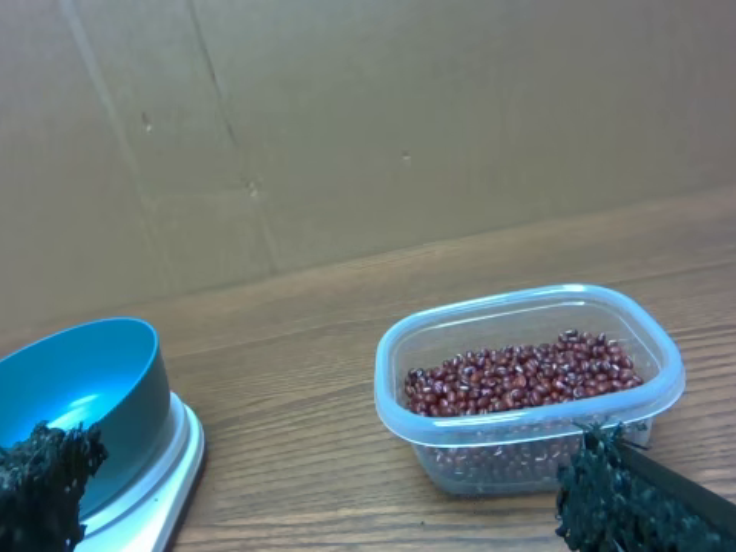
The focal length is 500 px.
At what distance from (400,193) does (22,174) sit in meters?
0.484

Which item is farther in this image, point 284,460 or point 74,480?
point 284,460

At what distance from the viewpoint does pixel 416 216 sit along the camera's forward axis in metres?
0.615

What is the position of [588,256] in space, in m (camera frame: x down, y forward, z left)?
(-0.019, 0.512, -0.219)

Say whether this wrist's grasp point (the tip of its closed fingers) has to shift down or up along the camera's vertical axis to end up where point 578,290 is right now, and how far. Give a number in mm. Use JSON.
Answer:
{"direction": "up", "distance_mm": 25}

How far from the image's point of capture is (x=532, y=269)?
51.5cm

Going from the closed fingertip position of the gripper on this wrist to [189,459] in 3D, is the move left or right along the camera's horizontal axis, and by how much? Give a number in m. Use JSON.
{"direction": "left", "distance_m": 0.119}

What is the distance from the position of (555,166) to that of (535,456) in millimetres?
410

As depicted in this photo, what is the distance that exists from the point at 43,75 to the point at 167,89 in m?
0.151

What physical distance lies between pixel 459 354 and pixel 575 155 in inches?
13.48

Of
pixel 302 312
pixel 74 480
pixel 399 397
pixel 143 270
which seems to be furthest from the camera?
pixel 143 270

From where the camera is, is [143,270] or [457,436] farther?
[143,270]

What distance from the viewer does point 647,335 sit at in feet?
0.923

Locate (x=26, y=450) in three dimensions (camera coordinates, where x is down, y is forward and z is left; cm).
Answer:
(2.8, 7.5, 5.4)

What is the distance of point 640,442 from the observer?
0.285 metres

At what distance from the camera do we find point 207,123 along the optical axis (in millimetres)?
575

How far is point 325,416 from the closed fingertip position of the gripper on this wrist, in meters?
0.301

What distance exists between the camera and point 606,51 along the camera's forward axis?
53.3 centimetres

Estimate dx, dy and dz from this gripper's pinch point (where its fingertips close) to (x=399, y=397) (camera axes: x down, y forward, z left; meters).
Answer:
(0.040, 0.212, -0.026)

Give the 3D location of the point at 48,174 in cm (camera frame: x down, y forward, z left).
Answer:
(-13.0, 60.4, 40.8)

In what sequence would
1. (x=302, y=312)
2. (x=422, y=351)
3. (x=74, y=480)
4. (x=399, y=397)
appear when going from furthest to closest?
(x=302, y=312)
(x=422, y=351)
(x=399, y=397)
(x=74, y=480)

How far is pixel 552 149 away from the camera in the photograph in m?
0.577

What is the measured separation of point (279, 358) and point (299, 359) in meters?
0.023

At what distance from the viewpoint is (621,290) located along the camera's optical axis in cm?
44.7

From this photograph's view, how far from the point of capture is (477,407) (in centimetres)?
29.7

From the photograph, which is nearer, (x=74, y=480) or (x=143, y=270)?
(x=74, y=480)

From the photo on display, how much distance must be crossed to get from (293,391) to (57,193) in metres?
0.441
